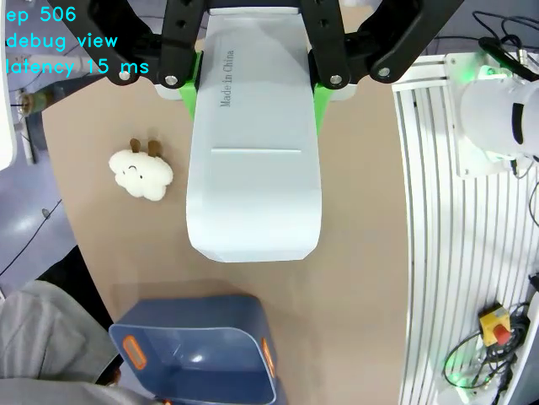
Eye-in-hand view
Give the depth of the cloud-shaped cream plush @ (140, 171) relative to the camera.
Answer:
40.7 centimeters
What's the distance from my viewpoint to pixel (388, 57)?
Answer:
8.8 centimeters
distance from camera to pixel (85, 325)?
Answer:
56.6 centimeters
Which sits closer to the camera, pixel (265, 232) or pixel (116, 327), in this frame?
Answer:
Pixel (265, 232)
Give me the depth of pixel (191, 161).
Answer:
10.2 centimeters
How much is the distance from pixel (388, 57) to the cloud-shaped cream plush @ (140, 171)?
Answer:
38.8 centimeters
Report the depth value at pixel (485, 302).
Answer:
60.3 centimeters
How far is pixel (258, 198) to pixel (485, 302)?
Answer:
79.5 centimeters
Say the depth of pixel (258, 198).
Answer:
9.5 centimeters
